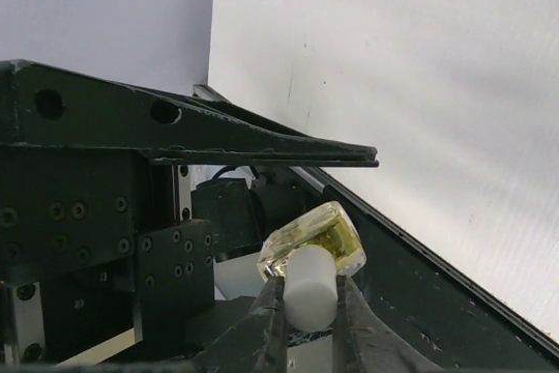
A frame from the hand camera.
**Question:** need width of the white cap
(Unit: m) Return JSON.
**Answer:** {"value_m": 0.014}

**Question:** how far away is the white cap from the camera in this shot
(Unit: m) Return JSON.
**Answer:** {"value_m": 0.130}

